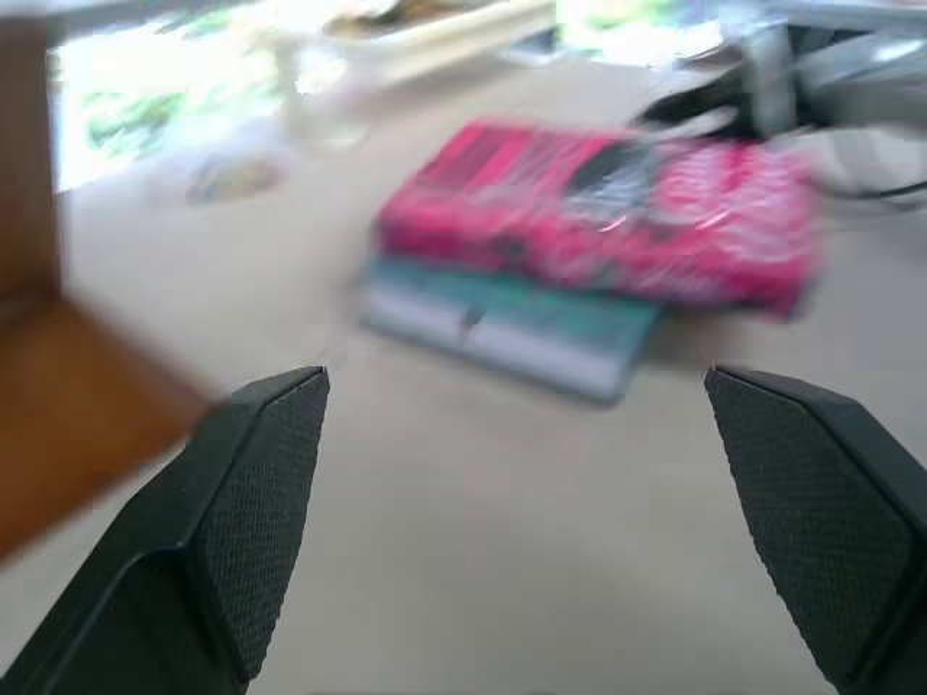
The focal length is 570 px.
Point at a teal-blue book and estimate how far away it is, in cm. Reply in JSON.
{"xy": [571, 340], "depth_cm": 28.1}
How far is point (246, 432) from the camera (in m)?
0.07
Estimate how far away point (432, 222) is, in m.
0.33
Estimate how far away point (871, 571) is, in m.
0.06
